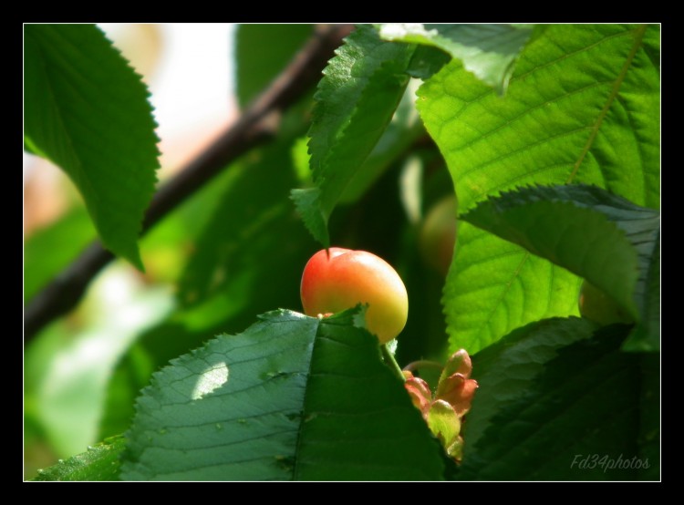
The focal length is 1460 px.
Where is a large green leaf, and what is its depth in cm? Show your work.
Location: (541, 145)
Edge pixels: (453, 347), (609, 25)
Size in the image = √((609 - 453)² + (347 - 25)²) = 358 px
Actual size ≈ 6.7 cm
Depth = focal length × actual size / size in the image = 1460 × 6.7 / 358 = 27.3 cm
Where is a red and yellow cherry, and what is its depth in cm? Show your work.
Location: (356, 288)
Edge pixels: (305, 267), (408, 312)
Size in the image = √((408 - 305)² + (312 - 267)²) = 112 px
Actual size ≈ 2.0 cm
Depth = focal length × actual size / size in the image = 1460 × 2.0 / 112 = 26.1 cm
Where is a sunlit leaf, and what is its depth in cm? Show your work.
Location: (280, 409)
Edge pixels: (138, 412), (411, 407)
Size in the image = √((411 - 138)² + (412 - 407)²) = 273 px
Actual size ≈ 4.3 cm
Depth = focal length × actual size / size in the image = 1460 × 4.3 / 273 = 23.0 cm
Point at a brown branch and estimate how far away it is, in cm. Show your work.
Location: (193, 172)
Edge pixels: (24, 331), (349, 27)
Size in the image = √((349 - 24)² + (331 - 27)²) = 445 px
Actual size ≈ 13.1 cm
Depth = focal length × actual size / size in the image = 1460 × 13.1 / 445 = 43.0 cm
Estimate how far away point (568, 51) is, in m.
0.271
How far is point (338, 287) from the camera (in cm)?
25.6
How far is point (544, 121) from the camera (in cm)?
27.3
